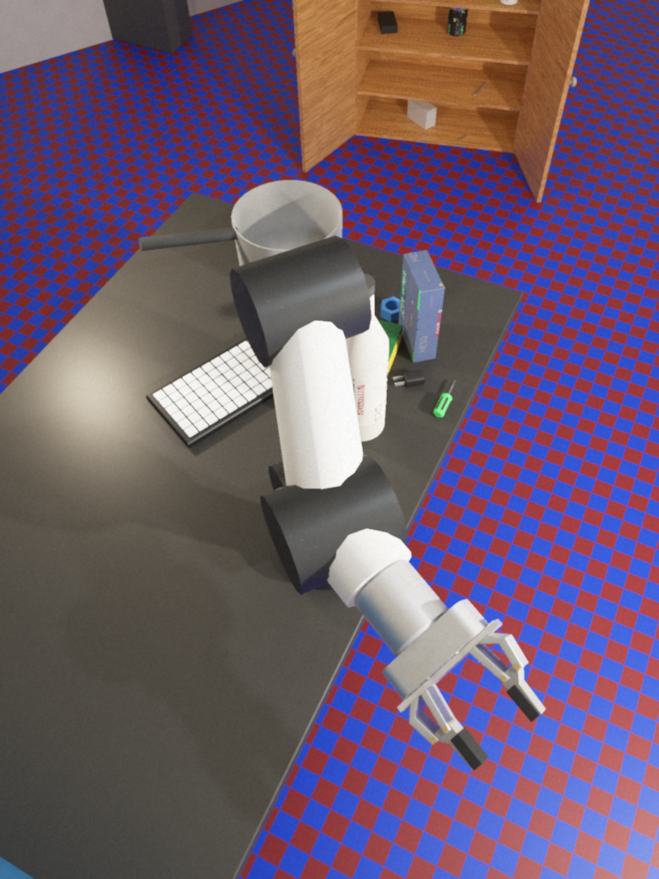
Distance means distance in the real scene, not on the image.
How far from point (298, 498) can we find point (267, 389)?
1.944 feet

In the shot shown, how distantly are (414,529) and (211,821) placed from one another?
39.06 inches

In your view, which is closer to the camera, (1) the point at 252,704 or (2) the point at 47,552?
(1) the point at 252,704

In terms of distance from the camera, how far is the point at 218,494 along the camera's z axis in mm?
1147

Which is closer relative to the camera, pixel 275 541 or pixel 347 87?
pixel 275 541

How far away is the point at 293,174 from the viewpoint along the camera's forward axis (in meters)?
2.613

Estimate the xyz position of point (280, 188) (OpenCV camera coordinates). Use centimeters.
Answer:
(-9.3, -47.3, 142.5)

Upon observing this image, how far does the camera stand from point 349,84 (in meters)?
2.566

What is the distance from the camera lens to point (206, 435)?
3.949 ft

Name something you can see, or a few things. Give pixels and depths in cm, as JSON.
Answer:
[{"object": "screwdriver", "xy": [444, 403], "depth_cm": 121.8}, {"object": "keyboard", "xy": [214, 394], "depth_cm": 124.1}]

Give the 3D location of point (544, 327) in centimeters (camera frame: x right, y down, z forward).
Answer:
(61.5, -32.0, 216.0)

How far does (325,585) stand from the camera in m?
1.038

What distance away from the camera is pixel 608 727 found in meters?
1.511

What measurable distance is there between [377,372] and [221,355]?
33.6 centimetres

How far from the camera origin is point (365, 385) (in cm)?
109.0

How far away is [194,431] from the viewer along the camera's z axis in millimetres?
1198

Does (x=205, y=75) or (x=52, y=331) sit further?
(x=205, y=75)

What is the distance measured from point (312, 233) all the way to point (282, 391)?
2.863 feet
